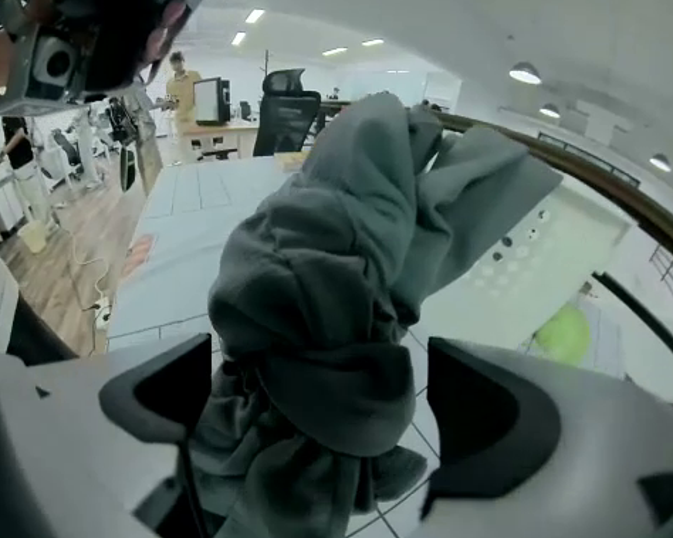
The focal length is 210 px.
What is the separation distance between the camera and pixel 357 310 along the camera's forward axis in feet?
0.339

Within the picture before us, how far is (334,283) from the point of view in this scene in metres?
0.099

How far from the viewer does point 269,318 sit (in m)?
0.100

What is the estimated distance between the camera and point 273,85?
36.62 inches

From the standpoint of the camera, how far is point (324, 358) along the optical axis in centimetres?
10.2

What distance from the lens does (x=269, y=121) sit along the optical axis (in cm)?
107.0

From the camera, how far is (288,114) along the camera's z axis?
100.1cm
